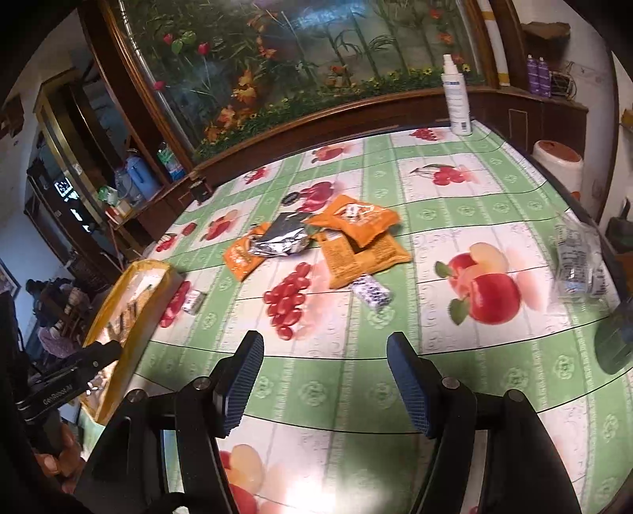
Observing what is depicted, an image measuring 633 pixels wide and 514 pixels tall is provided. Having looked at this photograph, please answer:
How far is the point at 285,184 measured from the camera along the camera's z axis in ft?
1.50

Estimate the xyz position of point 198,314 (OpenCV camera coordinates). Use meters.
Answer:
(-0.164, 0.056, 0.287)

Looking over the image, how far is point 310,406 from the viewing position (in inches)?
6.53

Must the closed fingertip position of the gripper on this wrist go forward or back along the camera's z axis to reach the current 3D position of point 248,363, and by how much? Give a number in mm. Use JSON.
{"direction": "back", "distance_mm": 35}

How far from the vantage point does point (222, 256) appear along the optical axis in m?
0.33

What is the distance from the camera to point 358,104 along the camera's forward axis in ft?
3.08

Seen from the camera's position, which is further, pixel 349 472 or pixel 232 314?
pixel 232 314

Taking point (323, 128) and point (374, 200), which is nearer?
point (374, 200)

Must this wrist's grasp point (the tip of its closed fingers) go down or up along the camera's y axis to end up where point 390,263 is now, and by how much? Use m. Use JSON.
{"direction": "up", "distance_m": 0.045}

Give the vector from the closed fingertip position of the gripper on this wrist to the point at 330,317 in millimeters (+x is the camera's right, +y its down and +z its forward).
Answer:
(6, 4, 87)

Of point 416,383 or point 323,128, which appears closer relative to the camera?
point 416,383

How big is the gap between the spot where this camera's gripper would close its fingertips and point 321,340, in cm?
7.8

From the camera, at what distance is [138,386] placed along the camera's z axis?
9.32 inches

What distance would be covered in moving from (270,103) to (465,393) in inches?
54.98

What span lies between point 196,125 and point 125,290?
4.118ft

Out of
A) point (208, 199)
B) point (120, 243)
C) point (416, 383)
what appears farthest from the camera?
point (120, 243)

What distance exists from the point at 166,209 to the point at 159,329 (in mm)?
1386

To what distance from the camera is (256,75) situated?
89.0cm

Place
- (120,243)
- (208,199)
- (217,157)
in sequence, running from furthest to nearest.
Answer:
(120,243), (217,157), (208,199)

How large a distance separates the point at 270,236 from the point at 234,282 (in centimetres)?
7.8

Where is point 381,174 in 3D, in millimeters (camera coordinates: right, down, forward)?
(92, -155, 356)

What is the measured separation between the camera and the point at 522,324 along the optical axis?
0.14 m

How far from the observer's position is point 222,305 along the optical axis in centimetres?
28.1

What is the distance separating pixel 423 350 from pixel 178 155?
5.368 feet

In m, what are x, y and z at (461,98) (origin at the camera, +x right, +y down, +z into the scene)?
(0.263, -0.331, 0.317)

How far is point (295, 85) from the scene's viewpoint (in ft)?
3.17

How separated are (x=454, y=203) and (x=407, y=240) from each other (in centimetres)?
8.8
